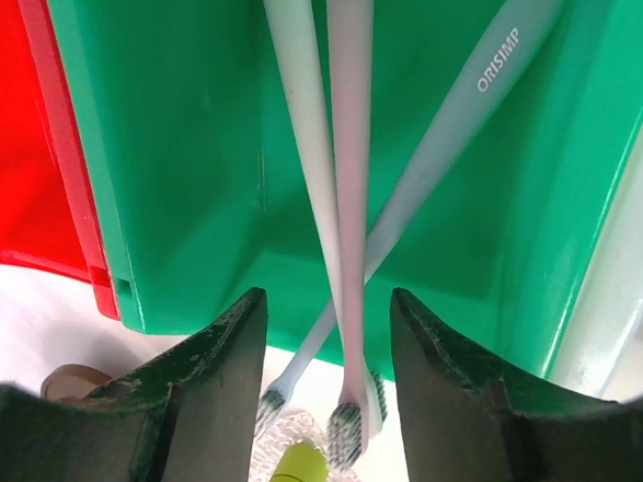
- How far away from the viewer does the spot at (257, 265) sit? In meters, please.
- Approx. 0.208 meters.
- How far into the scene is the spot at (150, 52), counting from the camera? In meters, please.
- Approx. 0.123 meters.
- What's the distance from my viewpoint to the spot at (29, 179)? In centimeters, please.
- Approx. 23.0 centimeters.
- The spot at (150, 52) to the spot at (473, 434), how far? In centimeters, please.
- Approx. 11.6 centimeters.
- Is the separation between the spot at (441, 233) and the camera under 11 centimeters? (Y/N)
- N.
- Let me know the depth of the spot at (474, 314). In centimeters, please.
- Approx. 18.7 centimeters.
